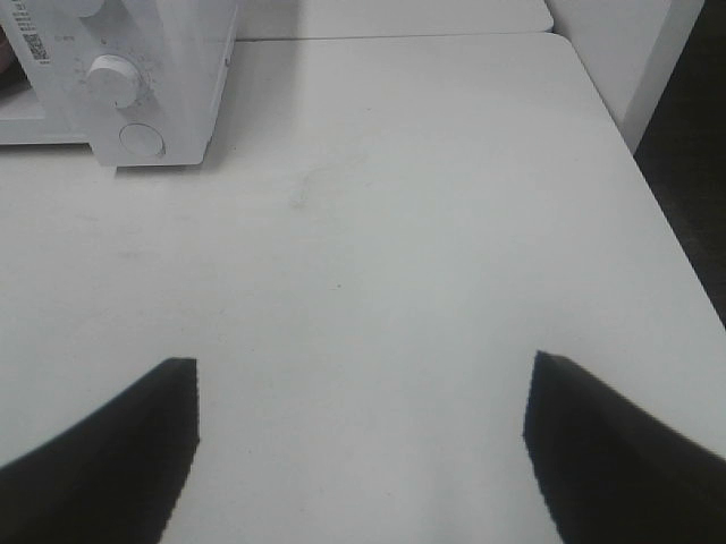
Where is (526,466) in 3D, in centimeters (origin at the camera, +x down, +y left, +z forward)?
(13.2, -10.0, 34.8)

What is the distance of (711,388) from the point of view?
1.252ft

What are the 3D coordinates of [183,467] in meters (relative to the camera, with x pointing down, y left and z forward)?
(0.042, 0.034, 0.110)

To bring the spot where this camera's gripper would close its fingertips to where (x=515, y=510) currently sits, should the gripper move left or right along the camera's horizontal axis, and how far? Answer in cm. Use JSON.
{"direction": "right", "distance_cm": 8.8}

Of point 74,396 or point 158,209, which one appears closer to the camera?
point 74,396

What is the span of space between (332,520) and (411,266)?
0.651ft

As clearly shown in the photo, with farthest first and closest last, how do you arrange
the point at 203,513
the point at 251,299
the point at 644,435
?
1. the point at 251,299
2. the point at 203,513
3. the point at 644,435

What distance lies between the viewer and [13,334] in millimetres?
417

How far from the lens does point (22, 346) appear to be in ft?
1.350

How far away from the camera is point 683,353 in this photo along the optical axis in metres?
0.400

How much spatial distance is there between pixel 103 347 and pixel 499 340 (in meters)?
0.284

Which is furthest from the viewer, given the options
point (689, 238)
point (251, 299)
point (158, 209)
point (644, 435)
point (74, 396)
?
point (689, 238)

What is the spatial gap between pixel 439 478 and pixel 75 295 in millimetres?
303

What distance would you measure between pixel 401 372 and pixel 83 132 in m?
0.336

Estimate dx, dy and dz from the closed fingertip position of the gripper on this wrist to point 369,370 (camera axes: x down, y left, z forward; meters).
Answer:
(0.052, -0.004, 0.273)

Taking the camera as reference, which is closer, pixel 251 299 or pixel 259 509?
pixel 259 509

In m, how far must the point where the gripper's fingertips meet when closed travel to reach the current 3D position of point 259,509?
0.253

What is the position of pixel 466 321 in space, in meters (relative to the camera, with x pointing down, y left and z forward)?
(0.053, -0.077, 0.419)

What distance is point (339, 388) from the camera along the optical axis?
1.261ft

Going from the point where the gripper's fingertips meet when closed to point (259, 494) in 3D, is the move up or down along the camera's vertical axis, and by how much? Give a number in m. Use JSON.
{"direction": "down", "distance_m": 0.115}

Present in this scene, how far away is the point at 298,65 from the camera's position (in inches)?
25.96

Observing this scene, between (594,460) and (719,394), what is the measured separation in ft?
1.160

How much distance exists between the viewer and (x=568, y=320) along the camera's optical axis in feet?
1.377

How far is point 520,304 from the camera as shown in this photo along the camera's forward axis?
0.429 metres

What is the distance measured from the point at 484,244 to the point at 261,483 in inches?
9.94

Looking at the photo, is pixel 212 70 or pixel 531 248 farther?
pixel 212 70

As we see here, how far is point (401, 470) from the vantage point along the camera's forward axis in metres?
0.347
